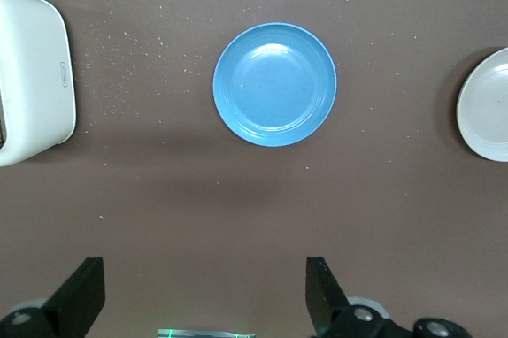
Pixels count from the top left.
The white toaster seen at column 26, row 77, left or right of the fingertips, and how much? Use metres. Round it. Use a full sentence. To be in line with the white toaster seen at column 26, row 77, the fingertips should slide 0.24 meters to the left.
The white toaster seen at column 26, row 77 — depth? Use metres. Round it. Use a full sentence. From the viewpoint of this photo, the white toaster seen at column 26, row 77 is 0.42 meters away.
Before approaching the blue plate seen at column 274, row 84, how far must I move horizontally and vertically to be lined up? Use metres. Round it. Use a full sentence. Lining up the fingers on the blue plate seen at column 274, row 84 means moving them 0.09 meters to the right and 0.11 meters up.
